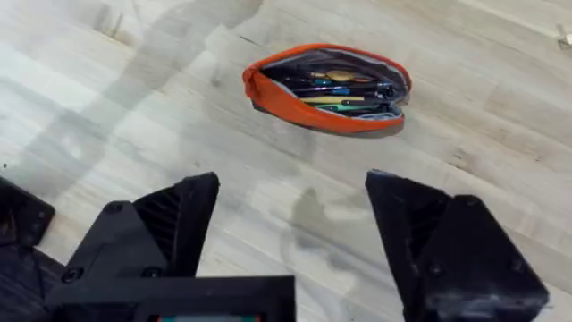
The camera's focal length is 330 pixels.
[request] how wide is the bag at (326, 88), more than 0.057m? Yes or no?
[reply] Yes.
